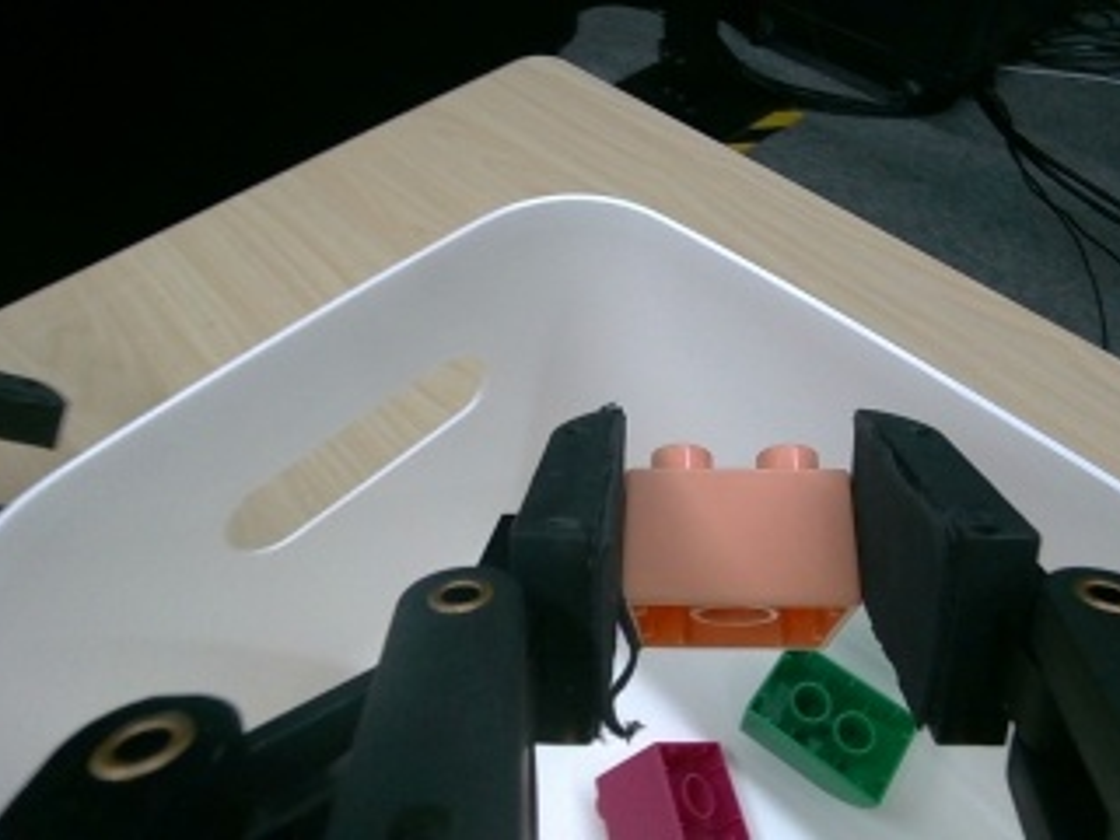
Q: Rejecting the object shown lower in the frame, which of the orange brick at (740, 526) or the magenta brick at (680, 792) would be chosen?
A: The orange brick
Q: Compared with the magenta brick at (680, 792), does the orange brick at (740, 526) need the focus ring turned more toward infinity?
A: No
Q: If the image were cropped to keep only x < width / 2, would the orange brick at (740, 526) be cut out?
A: Yes
